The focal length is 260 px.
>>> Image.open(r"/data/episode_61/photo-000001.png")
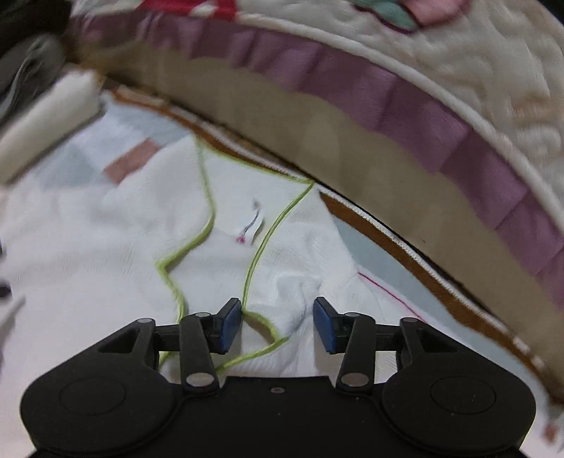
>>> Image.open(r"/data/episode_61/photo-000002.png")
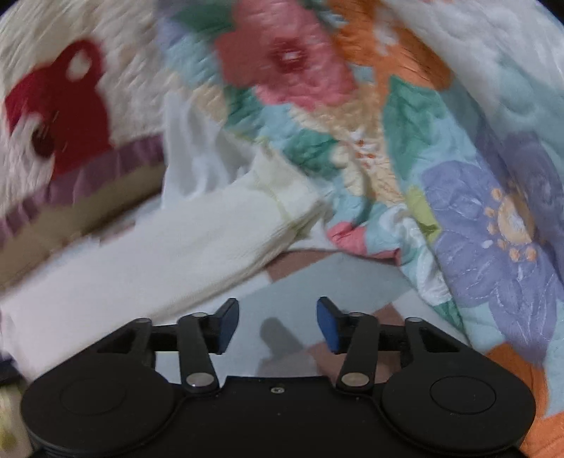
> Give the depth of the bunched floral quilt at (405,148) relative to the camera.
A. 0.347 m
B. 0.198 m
B. 0.198 m
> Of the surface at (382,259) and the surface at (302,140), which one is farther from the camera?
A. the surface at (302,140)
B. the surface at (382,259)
A. the surface at (302,140)
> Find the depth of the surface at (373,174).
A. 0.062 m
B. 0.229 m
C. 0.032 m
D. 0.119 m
B. 0.229 m
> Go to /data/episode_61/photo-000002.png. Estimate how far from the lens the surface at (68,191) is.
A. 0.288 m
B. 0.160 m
A. 0.288 m
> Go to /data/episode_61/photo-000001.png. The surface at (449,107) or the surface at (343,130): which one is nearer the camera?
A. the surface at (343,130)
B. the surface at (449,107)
B. the surface at (449,107)
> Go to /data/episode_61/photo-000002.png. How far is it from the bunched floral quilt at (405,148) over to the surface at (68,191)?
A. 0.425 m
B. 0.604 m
A. 0.425 m
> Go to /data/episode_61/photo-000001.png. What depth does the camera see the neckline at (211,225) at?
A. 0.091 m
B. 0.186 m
B. 0.186 m
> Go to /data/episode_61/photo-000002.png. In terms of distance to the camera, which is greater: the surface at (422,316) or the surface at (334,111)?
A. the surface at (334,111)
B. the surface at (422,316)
A. the surface at (334,111)
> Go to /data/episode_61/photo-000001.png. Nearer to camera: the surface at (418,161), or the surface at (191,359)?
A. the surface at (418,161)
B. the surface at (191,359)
B. the surface at (191,359)
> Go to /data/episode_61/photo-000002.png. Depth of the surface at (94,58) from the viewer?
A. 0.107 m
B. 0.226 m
B. 0.226 m
